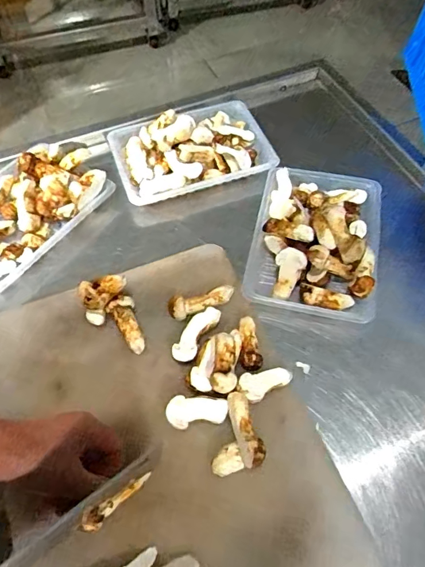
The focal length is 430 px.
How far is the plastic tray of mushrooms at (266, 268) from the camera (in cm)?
52.3
